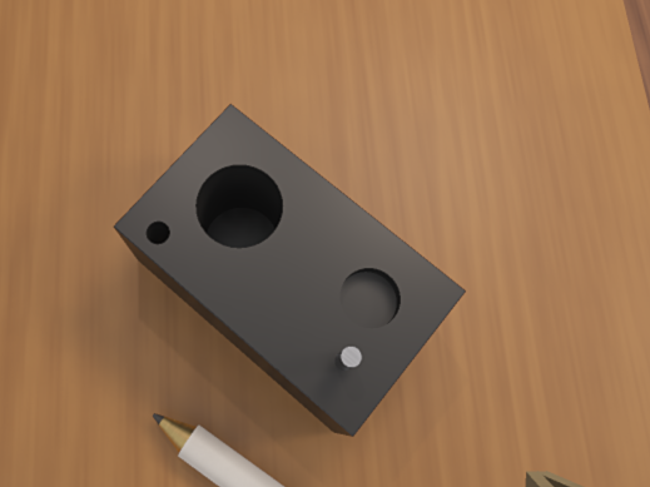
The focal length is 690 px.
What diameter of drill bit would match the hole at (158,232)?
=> 1.0 centimeters
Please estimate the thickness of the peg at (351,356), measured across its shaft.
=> 0.7 centimeters
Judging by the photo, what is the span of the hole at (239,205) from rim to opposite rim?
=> 3.7 centimeters
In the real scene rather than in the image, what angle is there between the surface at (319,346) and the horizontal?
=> 0 deg
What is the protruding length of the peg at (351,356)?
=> 2.1 centimeters
